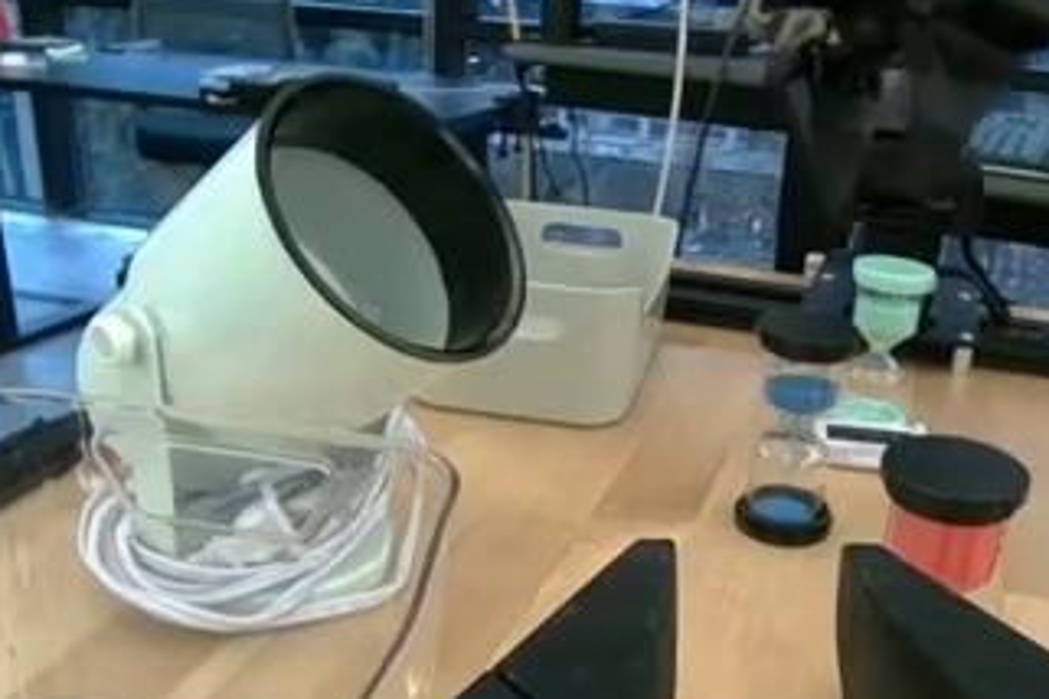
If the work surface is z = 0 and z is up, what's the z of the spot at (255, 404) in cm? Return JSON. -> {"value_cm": 9.0}
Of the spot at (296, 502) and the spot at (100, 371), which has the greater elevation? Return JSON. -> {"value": "spot at (100, 371)"}
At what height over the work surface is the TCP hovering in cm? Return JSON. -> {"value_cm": 17.8}
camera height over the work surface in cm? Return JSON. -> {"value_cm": 23.5}
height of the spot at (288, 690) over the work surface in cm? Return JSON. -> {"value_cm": 0.0}
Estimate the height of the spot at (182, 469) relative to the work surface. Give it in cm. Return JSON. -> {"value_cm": 5.8}
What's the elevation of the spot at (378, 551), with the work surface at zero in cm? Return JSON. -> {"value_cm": 1.6}
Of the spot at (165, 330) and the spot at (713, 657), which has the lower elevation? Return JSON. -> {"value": "spot at (713, 657)"}
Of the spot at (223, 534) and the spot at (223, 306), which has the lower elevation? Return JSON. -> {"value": "spot at (223, 534)"}
